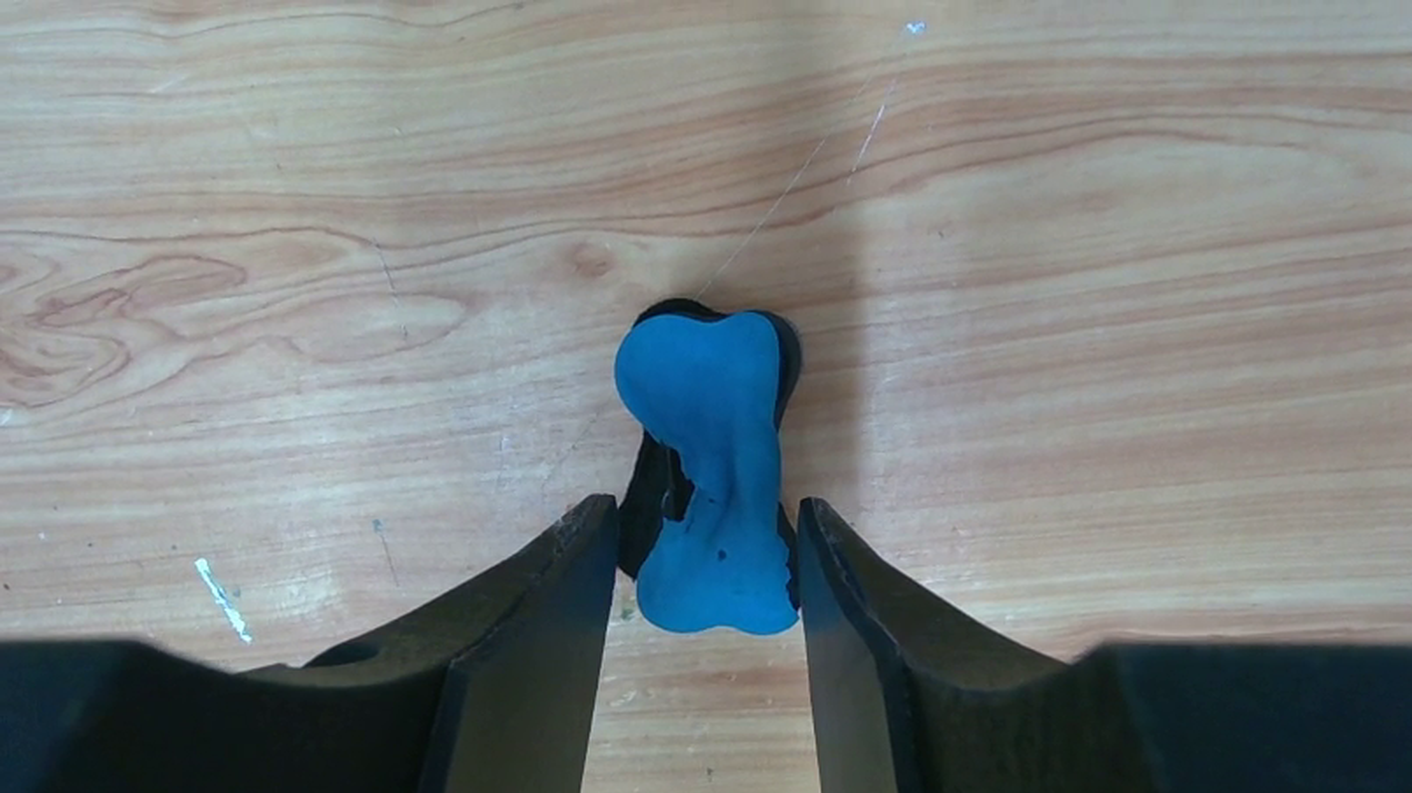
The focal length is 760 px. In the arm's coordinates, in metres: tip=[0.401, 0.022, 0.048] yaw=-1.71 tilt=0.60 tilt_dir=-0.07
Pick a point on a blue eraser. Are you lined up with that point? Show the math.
Blue eraser: pixel (711, 441)
Spot straight below the gripper: (709, 501)
Offset right in the image ≈ 0.001 m
Offset up in the image ≈ 0.013 m
Image right, in the arm's axes = (cos(yaw), sin(yaw)) = (cos(-1.71), sin(-1.71)) = (-0.139, -0.990)
Image up, in the arm's axes = (-sin(yaw), cos(yaw)) = (0.990, -0.139)
Move = offset right * image right + offset up * image up = 0.001 * (-0.139, -0.990) + 0.013 * (0.990, -0.139) = (0.013, -0.003) m
Goal = tip + move = (0.401, 0.022) + (0.013, -0.003) = (0.414, 0.019) m
Length of the move = sqrt(0.013^2 + (-0.003)^2) = 0.013 m
Lined up (within 0.02 m)? 0.013 < 0.02, so yes
